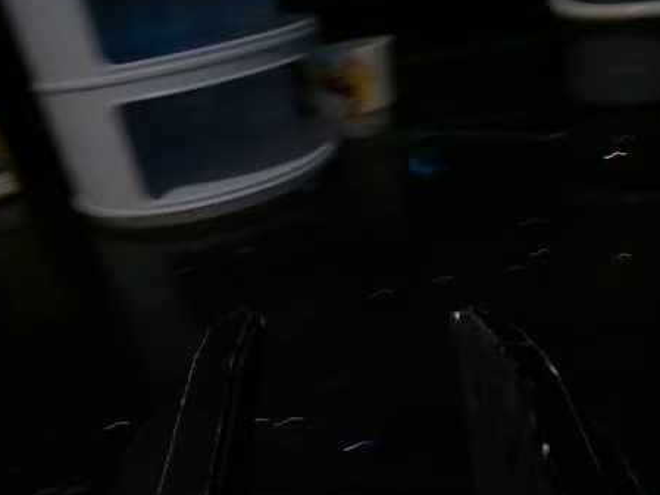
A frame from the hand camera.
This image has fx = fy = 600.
[request] point (598, 81) vs point (109, 241), which is further away
[reply] point (598, 81)
[request] Find which of point (187, 407) and point (563, 295) lies farther from the camera.
[reply] point (563, 295)
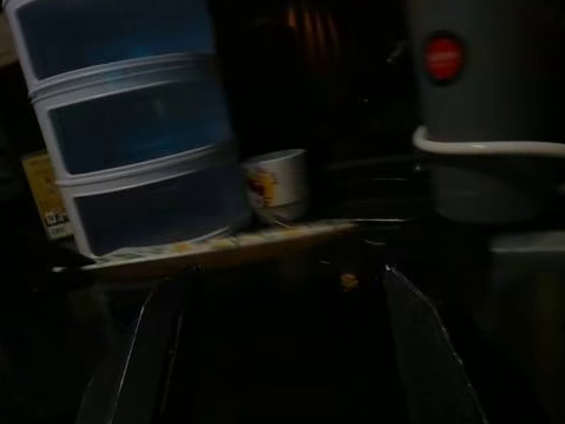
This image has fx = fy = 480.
[request] point (169, 288) vs point (399, 222), which is further away
[reply] point (399, 222)
[request] Find which of point (67, 5) and point (447, 4) lies farther from the camera.
[reply] point (67, 5)
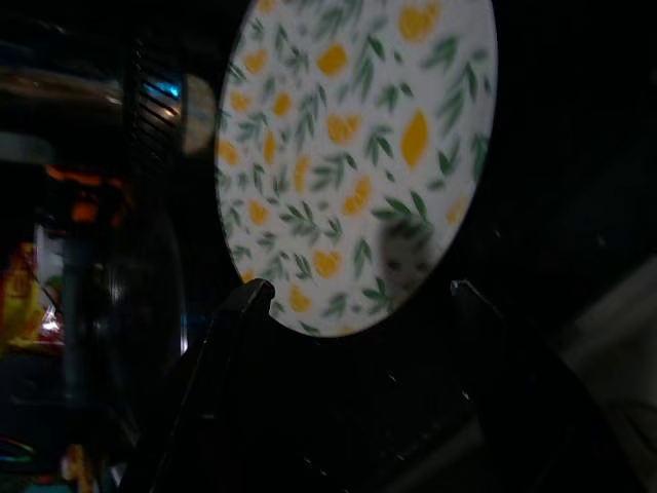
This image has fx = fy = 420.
[request] point (234, 82) vs point (399, 88), which is further away
[reply] point (234, 82)
[request] Find which of point (561, 230) and point (306, 299) lies farther from the camera.
[reply] point (306, 299)
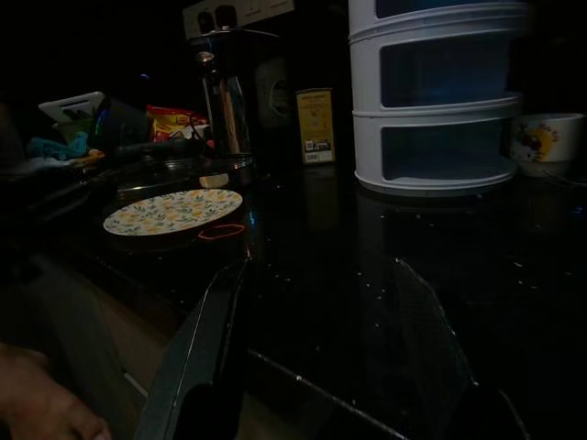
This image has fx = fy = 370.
[request] point (61, 394) vs point (492, 282), which is further away
[reply] point (61, 394)
[request] Find which of point (229, 289) and point (559, 193) lies farther from the camera.
[reply] point (559, 193)
